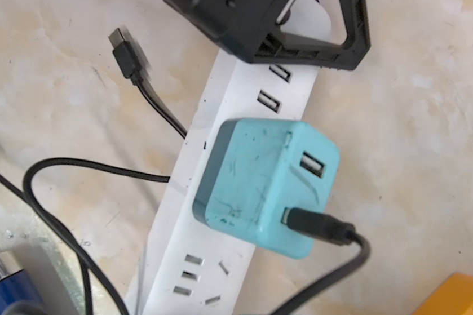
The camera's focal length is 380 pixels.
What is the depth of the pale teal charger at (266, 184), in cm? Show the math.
Physical size ≈ 4.3 cm
Edge pixels: (246, 241), (289, 120)
Size in the image = √((289 - 246)² + (241 - 120)²) = 128 px
Distance = focal length · physical size / size in the image = 380 · 4.3 / 128 = 12.8 cm
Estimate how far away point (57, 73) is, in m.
0.185
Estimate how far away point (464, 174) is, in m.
0.235
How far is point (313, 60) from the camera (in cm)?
16.9
